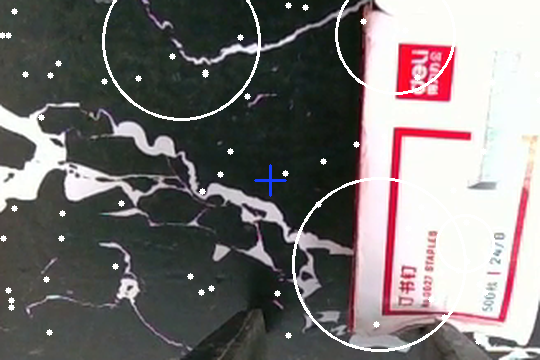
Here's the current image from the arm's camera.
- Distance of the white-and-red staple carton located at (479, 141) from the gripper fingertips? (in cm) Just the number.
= 5.5
